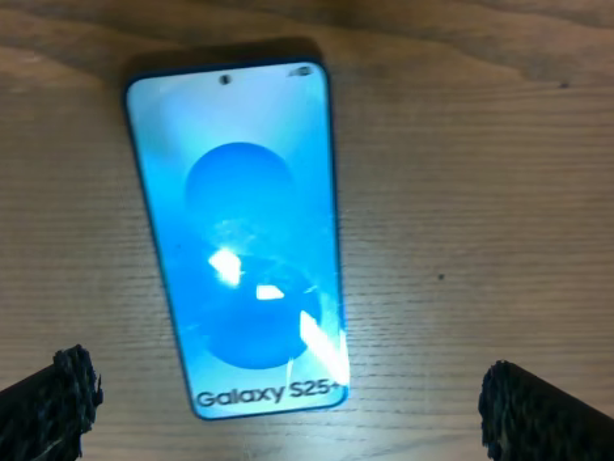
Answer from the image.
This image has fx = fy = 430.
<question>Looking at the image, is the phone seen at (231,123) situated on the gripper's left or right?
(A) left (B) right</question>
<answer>A</answer>
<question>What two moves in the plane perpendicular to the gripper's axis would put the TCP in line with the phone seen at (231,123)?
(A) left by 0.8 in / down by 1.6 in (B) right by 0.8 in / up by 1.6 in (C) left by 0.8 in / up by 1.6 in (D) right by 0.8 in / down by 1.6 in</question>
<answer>C</answer>
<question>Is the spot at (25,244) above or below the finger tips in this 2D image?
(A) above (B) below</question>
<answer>A</answer>
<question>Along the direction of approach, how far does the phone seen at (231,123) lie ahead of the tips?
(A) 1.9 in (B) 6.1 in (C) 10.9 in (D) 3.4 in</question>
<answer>D</answer>
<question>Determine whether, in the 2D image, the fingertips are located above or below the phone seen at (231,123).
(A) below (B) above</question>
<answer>A</answer>
